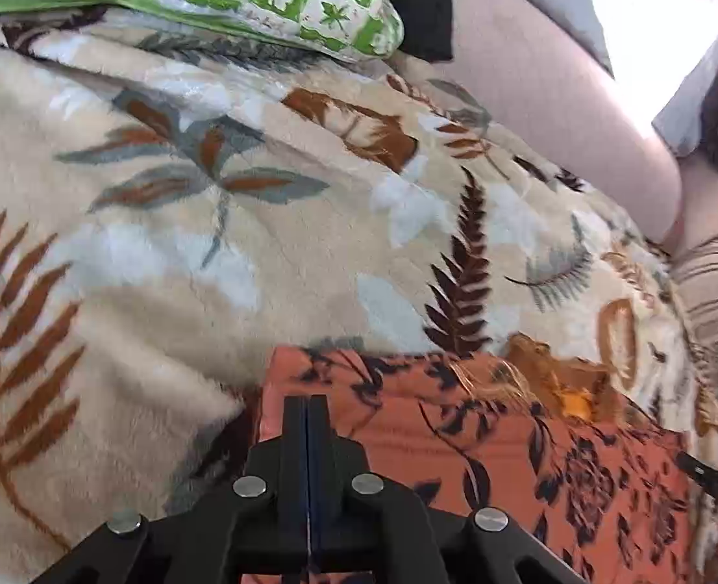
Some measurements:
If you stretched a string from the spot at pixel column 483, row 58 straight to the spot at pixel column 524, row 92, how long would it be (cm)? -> 7.8 centimeters.
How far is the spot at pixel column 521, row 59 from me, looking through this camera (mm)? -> 434 millimeters.
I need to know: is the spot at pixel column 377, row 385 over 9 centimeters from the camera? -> Yes.
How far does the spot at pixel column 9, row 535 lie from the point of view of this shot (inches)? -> 3.1 inches.
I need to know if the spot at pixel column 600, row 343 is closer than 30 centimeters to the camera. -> No.
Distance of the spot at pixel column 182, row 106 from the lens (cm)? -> 23.1 centimeters.
